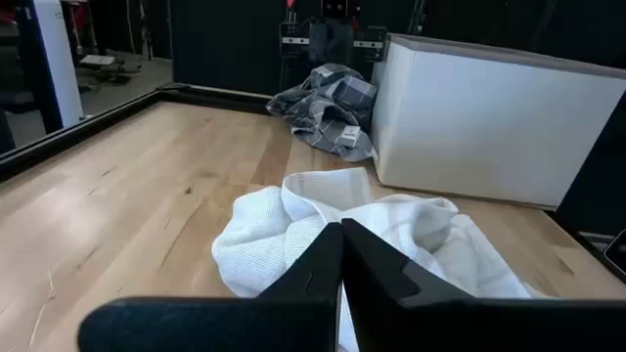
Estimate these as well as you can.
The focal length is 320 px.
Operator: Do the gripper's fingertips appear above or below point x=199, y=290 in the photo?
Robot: above
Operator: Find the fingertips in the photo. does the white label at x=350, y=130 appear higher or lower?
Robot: higher
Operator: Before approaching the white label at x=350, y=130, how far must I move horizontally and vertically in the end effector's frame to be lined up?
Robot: right: 4.8 centimeters, then down: 5.1 centimeters
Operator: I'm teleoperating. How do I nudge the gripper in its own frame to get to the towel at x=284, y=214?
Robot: left: 3.6 centimeters, then down: 6.0 centimeters, then forward: 13.7 centimeters
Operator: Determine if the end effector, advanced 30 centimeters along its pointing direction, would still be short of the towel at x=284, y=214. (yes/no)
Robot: no
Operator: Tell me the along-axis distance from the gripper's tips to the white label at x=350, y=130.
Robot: 43.6 centimeters
